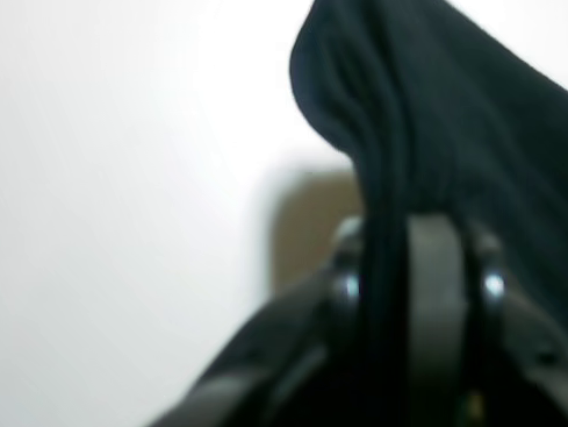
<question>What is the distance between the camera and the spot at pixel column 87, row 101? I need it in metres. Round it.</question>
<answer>0.25 m</answer>
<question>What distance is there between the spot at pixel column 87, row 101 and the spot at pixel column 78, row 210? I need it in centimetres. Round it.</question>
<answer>4 cm</answer>
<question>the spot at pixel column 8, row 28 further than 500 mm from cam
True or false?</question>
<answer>false</answer>
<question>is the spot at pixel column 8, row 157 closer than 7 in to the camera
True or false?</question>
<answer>false</answer>
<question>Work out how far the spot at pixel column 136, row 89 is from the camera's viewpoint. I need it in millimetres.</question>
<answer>247 mm</answer>
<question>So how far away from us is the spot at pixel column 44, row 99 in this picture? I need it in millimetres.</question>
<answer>246 mm</answer>
